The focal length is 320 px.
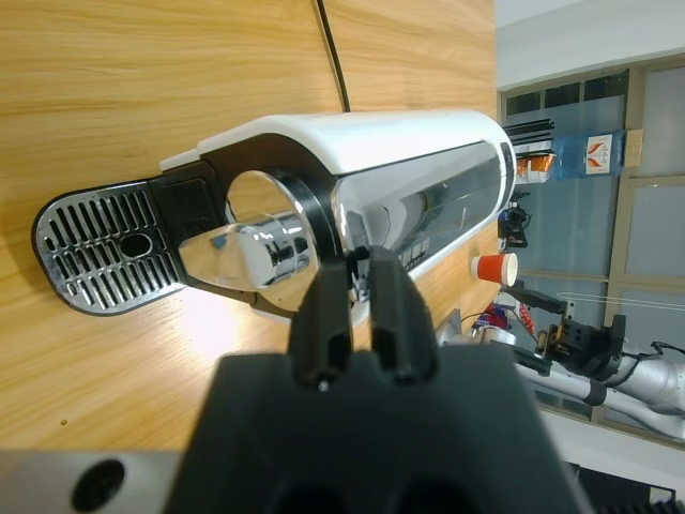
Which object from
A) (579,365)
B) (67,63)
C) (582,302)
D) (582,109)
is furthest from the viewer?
(582,302)

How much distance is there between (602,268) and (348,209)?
9.791 feet

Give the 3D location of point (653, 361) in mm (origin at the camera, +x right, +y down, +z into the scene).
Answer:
(408, 113, 418)

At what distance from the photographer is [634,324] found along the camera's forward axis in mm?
2413

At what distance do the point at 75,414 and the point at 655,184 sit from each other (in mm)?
2939

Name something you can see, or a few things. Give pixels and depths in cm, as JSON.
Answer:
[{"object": "slotted drip tray", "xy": [103, 257], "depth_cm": 21.2}, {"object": "chrome spout", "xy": [252, 257], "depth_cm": 12.5}]

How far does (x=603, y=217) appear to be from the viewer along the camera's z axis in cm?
228.2

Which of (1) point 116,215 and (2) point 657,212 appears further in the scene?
(2) point 657,212

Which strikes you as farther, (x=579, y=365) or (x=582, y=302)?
(x=582, y=302)

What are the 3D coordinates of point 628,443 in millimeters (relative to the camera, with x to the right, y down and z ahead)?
(2264, 1350, 2515)

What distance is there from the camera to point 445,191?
0.544 ft

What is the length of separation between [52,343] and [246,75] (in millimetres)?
273

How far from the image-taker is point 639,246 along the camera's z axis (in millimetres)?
2215

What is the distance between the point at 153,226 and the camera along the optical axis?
9.14 inches

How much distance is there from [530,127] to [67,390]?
606 mm

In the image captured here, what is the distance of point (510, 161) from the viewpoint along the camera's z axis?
0.743ft

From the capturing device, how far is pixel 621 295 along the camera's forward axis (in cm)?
239.3

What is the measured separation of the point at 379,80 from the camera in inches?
17.60
